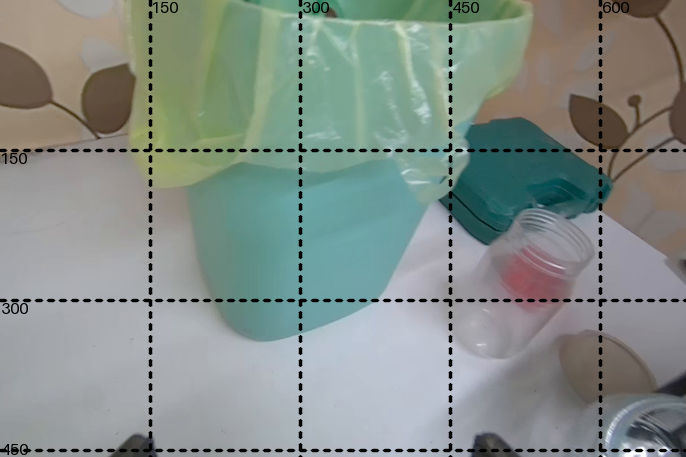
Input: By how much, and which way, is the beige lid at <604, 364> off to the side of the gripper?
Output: Roughly 28.4 centimetres to the right.
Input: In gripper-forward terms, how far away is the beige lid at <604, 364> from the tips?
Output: About 21.3 centimetres along the axis.
